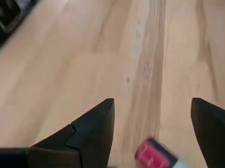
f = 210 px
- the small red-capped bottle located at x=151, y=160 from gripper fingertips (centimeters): 4.0
